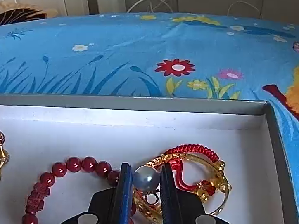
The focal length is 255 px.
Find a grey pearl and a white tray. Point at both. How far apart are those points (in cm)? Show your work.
Grey pearl: pixel (146, 176), depth ≈ 12.0 cm
White tray: pixel (225, 112), depth ≈ 18.7 cm
Gap across the image ≈ 6.8 cm
Depth gap = 18.7 - 12.0 = 6.7 cm
Straight-line distance = sqrt(gap across the image^2 + depth gap^2) = sqrt(6.8^2 + 6.7^2) = 9.5 cm
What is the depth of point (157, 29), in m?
0.328
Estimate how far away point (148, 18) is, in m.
0.354
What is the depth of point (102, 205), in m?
0.087
